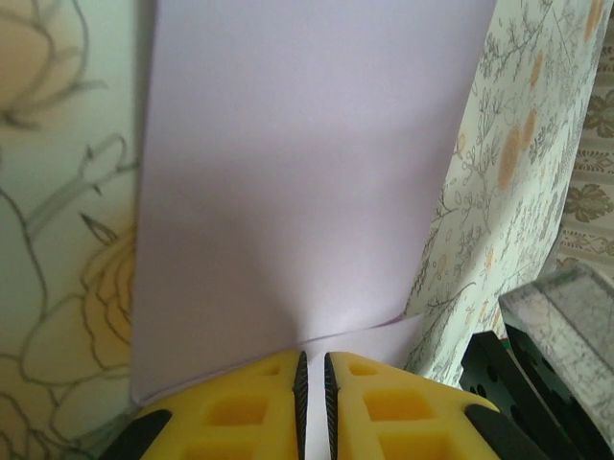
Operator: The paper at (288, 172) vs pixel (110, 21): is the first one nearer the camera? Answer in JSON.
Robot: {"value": false}
